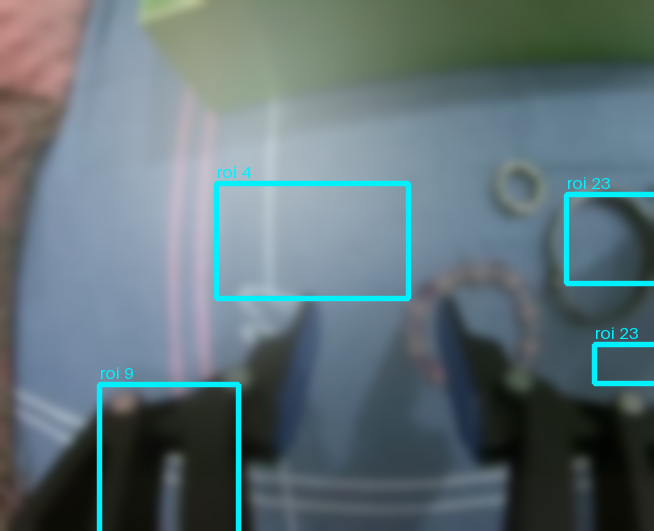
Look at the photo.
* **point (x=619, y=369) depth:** 137 mm
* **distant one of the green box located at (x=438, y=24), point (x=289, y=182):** point (x=289, y=182)
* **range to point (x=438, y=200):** 153 mm
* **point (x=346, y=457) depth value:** 150 mm
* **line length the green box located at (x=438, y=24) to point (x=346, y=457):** 178 mm
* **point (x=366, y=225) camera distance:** 156 mm
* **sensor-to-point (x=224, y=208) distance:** 164 mm
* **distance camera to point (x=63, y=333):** 170 mm
